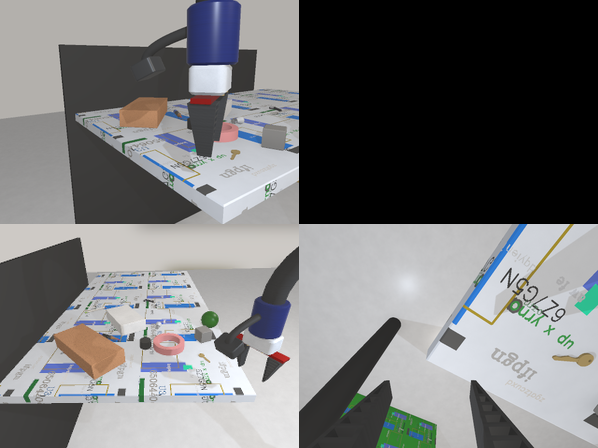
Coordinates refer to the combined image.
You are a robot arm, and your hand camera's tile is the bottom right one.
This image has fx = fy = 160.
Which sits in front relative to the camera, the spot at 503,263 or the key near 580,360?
The nearer one is the spot at 503,263.
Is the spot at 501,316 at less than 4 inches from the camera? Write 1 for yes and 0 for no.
0
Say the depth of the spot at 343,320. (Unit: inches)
40 inches, roughly.
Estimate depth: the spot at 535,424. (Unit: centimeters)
I'd say 148 centimeters.
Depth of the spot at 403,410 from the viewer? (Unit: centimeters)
Roughly 136 centimeters from the viewpoint.
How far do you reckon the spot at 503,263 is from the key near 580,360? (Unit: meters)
It comes to 0.15 meters.
